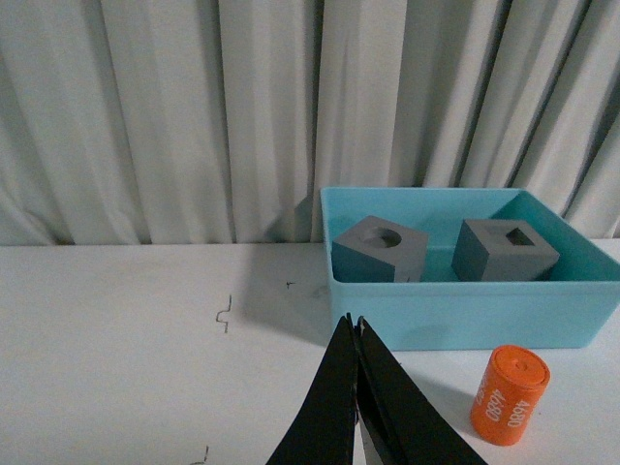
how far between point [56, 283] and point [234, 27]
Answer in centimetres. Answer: ~42.2 cm
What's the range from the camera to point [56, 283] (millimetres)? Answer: ~543 mm
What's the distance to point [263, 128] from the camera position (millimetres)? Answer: ~521 mm
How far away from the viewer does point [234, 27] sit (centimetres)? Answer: ~44.7 cm
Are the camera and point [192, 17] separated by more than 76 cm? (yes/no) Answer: no
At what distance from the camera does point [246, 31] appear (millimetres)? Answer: ~449 mm
